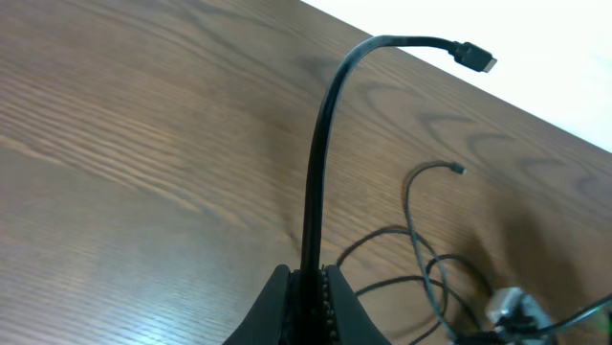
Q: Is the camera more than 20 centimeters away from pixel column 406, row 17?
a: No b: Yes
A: b
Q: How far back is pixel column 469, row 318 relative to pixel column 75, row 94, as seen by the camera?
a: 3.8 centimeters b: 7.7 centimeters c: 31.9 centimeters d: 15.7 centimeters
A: b
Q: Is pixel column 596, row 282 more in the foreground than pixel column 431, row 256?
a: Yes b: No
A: b
